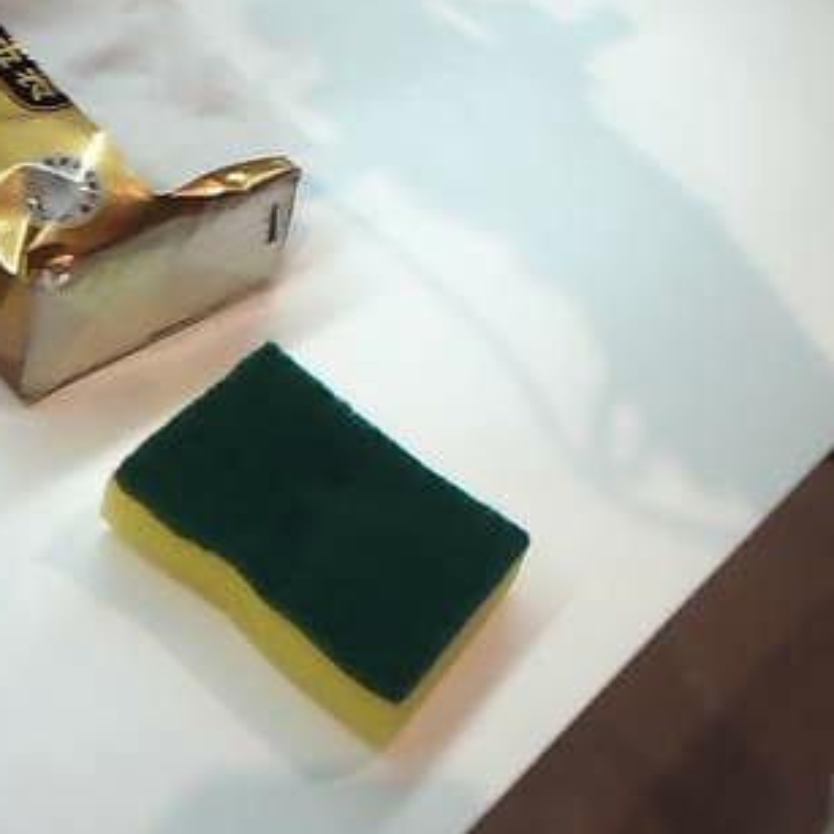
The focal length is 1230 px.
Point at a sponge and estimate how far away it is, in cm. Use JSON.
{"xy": [343, 555], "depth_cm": 34.2}
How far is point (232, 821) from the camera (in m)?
0.317
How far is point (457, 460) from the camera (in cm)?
40.8
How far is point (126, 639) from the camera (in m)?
0.339
